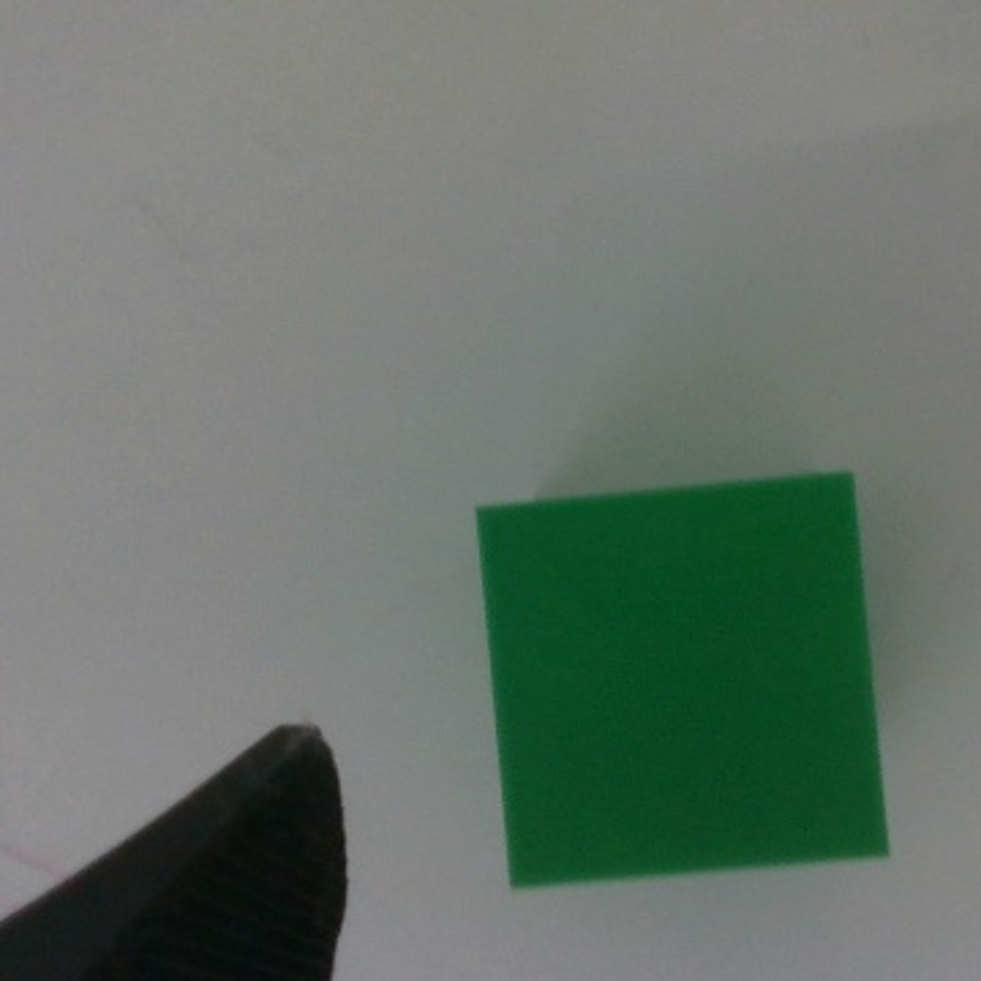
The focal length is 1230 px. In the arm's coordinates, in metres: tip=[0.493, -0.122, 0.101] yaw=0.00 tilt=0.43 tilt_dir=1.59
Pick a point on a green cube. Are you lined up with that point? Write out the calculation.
Green cube: pixel (679, 677)
Where the gripper would land: (700, 775)
Gap right in the image: about -0.002 m
Gap up in the image: about 0.013 m
Image right, in the arm's axes = (cos(yaw), sin(yaw)) = (cos(0.00), sin(0.00)) = (1.000, 0.000)
Image up, in the arm's axes = (-sin(yaw), cos(yaw)) = (0.000, 1.000)
Move = gap right * image right + gap up * image up = -0.002 * (1.000, 0.000) + 0.013 * (0.000, 1.000) = (-0.002, 0.013) m
Target = tip + move = (0.493, -0.122) + (-0.002, 0.013) = (0.491, -0.109) m
Length of the move = sqrt((-0.002)^2 + 0.013^2) = 0.013 m
Lined up (within 0.02 m)? 0.013 < 0.02, so yes
